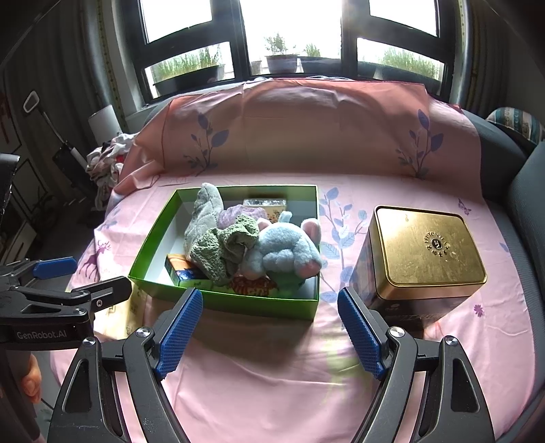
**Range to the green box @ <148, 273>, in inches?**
The green box @ <148, 273> sits about 12.1in away.

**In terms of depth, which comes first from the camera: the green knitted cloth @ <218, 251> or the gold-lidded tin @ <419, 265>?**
The gold-lidded tin.

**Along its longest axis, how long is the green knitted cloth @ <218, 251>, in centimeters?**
Roughly 9.2cm.

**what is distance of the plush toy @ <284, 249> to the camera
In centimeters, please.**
Somewhere near 23.5cm.

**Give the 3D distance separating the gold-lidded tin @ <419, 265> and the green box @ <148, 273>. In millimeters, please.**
roughly 373mm

